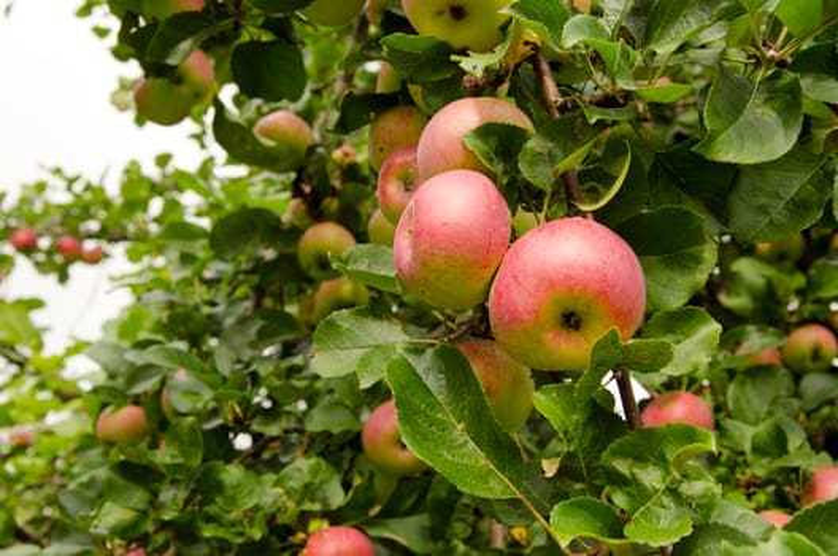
In this picture, how far from the camera is the green leaf located at (454, 424) in centimetres? No need to be exact.
Answer: 58
Can you measure the green leaf located at (454, 424) to the ripe apple located at (565, 293) in centimetres? No need to be exact.
Answer: 8
Depth estimate for the ripe apple located at (565, 293), please. Use centimetres. No need to be exact.
Answer: 56
